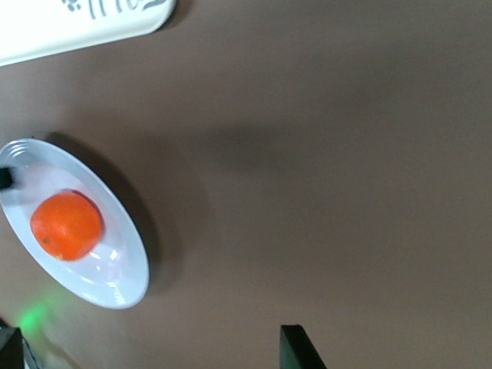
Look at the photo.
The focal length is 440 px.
fingertips to the orange along approach axis: 27.7 cm
required lateral move for the orange: left
tool tip to the plate near (x=109, y=278): 36.0 cm
